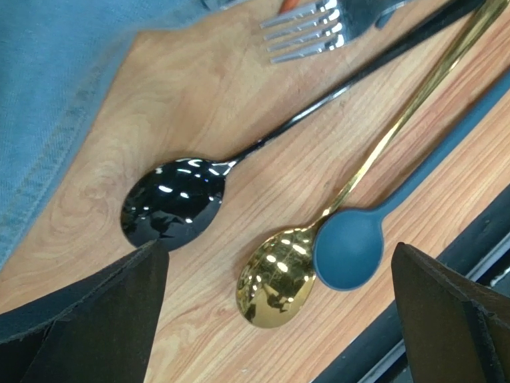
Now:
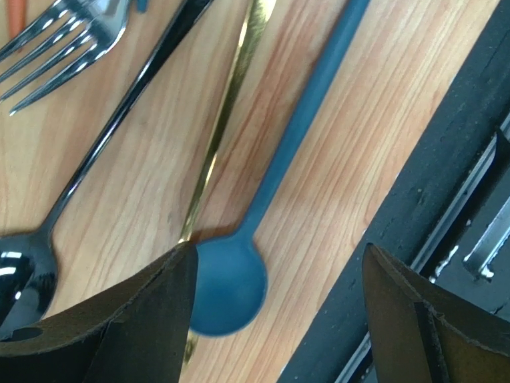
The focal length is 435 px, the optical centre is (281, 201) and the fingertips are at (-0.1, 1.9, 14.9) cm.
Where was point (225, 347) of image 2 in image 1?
[318, 308]
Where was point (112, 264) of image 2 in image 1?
[264, 209]
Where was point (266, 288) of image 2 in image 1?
[380, 260]
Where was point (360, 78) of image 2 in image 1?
[494, 124]
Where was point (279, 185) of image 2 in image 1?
[420, 183]
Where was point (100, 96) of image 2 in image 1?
[319, 76]
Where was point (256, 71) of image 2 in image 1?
[434, 95]
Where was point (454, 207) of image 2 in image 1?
[509, 239]
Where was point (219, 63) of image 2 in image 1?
[411, 82]
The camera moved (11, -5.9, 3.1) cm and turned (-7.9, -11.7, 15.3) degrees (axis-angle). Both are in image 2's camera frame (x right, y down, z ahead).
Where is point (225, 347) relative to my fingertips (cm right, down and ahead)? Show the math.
In image 1: (318, 308)
Lens distortion: small
With the camera's turn undone = (318, 308) rotated by (7.9, 11.7, -15.3) degrees = (428, 224)
Disparity in x = 428 − 225 = 203 px
Pixels from centre = 428 − 281 = 147 px
Depth = (focal length × move right − pixels from centre × move ahead) ÷ disparity = (435 × 11 − 147 × 3.1) ÷ 203 = (4785 − 455.7) ÷ 203 = 4329.3 ÷ 203 = 21.3 cm
Right of the camera = (x − centre x) × depth ÷ focal length = (225 − 281) × 21.3 ÷ 435 = -2.7 cm
Down from the camera = (y − centre y) × depth ÷ focal length = (347 − 201) × 21.3 ÷ 435 = 7.1 cm
Offset = (right, down, depth) − fingertips = (-2.7, 7.1, 21.3) − (-0.1, 1.9, 14.9) = (-2.6, 5.2, 6.4) cm
Would closing now pinch that exact spot? no
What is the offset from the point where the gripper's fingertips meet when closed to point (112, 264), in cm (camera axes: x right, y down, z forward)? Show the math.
In image 1: (264, 209)
Lens distortion: small
With the camera's turn undone = (264, 209) rotated by (7.9, 11.7, -15.3) degrees = (347, 141)
Disparity in x = 347 − 112 = 235 px
Pixels from centre = 347 − 281 = 66 px
Depth = (focal length × move right − pixels from centre × move ahead) ÷ disparity = (435 × 11 − 66 × 3.1) ÷ 235 = (4785 − 204.6) ÷ 235 = 4580.4 ÷ 235 = 19.5 cm
Right of the camera = (x − centre x) × depth ÷ focal length = (112 − 281) × 19.5 ÷ 435 = -7.6 cm
Down from the camera = (y − centre y) × depth ÷ focal length = (264 − 201) × 19.5 ÷ 435 = 2.8 cm
Offset = (right, down, depth) − fingertips = (-7.6, 2.8, 19.5) − (-0.1, 1.9, 14.9) = (-7.5, 0.9, 4.6) cm
Would closing now pinch that exact spot? no
